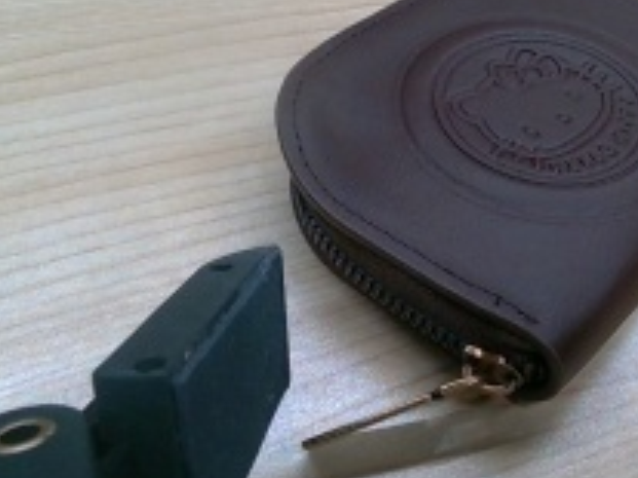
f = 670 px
What's the distance from my viewpoint to the brown zip coin pouch located at [531, 152]? (in cm) Just the number.
13.1
Quick one: depth of pixel [266, 84]? (in cm) Just the number.
18.2
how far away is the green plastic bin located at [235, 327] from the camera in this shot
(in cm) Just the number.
green plastic bin not visible
